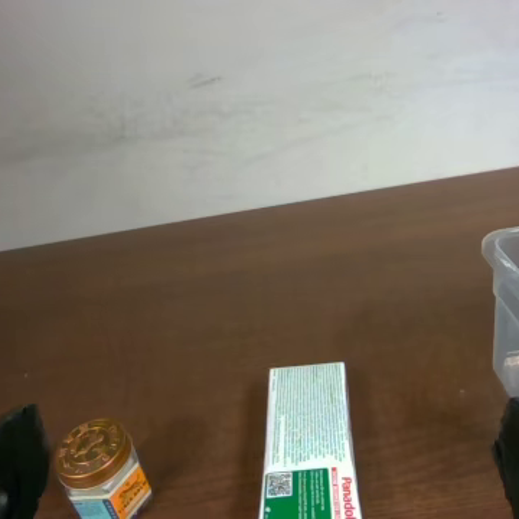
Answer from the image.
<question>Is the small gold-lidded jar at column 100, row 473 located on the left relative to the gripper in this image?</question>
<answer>Yes</answer>
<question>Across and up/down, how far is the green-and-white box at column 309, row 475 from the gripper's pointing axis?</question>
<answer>You'd move 0.7in to the right and 5.3in down.</answer>
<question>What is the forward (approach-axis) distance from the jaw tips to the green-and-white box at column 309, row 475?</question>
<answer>Still 3.9in.</answer>
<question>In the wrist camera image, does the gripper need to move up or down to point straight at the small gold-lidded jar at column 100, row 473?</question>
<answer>Down in the wrist-cam view.</answer>
